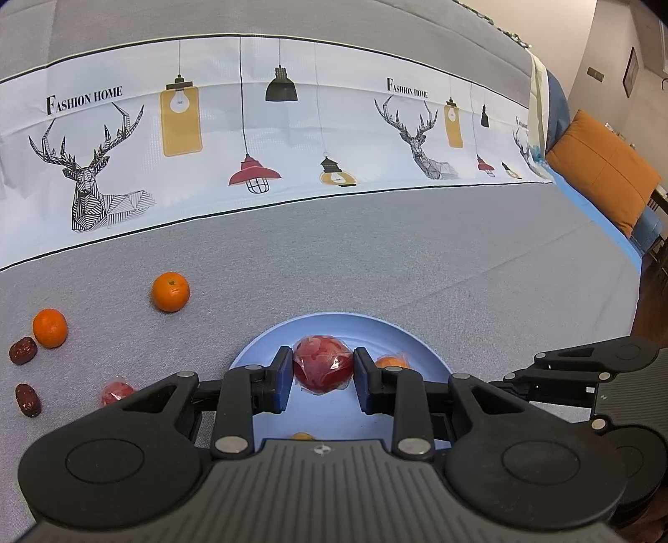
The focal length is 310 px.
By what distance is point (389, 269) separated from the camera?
372 mm

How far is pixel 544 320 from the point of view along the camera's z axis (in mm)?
360

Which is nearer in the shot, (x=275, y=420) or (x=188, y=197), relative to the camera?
(x=275, y=420)

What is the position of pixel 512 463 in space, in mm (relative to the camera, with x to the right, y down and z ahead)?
(39, 38, 47)

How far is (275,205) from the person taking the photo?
1.377 ft

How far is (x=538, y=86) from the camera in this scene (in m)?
0.800

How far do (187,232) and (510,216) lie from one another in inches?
23.91

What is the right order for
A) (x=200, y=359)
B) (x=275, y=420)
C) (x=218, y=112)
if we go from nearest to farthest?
(x=275, y=420) < (x=200, y=359) < (x=218, y=112)

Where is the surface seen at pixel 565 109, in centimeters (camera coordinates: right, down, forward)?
(112.9, -79.5, 95.4)

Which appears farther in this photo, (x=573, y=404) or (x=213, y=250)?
(x=213, y=250)

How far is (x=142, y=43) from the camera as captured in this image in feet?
0.989

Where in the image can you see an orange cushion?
(601, 175)

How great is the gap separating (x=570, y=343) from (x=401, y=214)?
0.333 meters

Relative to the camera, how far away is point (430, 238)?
0.438 meters

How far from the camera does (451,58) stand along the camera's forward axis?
1.920 ft

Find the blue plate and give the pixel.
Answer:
(334, 328)

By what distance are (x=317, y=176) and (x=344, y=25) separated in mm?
320

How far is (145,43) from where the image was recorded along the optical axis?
0.998 ft

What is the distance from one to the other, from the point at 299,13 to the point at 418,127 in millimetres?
356
